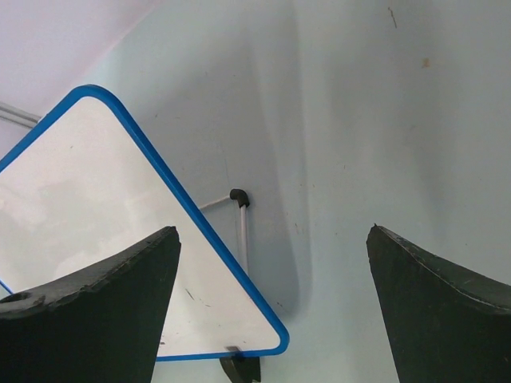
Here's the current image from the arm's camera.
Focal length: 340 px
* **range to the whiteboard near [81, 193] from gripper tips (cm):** 14.5
